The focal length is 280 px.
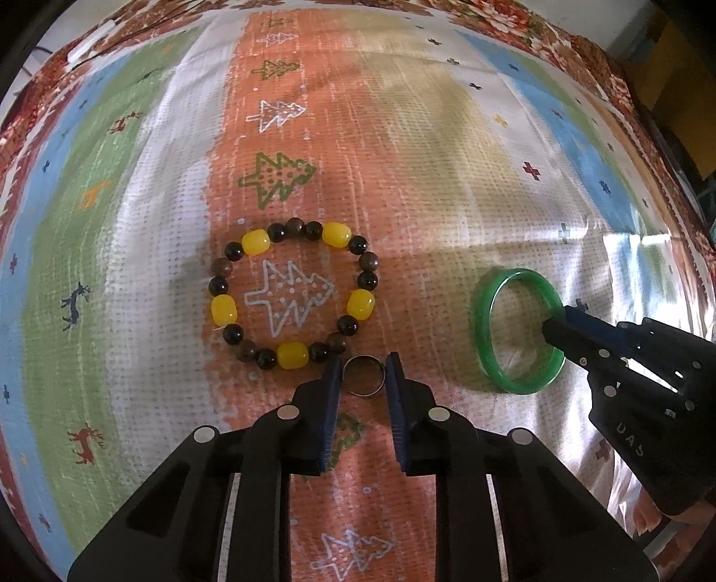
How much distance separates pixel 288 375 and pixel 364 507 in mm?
73

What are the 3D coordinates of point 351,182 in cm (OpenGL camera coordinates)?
(-0.6, 6.2, -14.3)

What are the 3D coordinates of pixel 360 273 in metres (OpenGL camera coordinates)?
(-0.001, 0.010, -0.131)

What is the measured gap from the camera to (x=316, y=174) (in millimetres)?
142

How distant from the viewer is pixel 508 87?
0.219 m

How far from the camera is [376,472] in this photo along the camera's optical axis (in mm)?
107

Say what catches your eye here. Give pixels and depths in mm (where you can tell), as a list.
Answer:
- small metal ring (364, 375)
- cloth (402, 134): 161 mm
- green bangle (519, 331)

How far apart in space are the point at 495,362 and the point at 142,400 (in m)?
0.178

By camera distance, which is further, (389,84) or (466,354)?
(389,84)

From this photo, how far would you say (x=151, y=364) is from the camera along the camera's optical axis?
100 mm

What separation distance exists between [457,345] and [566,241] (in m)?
0.125

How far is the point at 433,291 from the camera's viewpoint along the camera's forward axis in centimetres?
13.5

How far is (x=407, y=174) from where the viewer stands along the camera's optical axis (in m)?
0.151

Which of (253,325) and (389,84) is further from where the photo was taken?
(389,84)

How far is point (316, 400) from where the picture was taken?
8.7 cm

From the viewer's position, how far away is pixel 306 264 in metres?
0.128

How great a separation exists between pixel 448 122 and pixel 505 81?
181mm
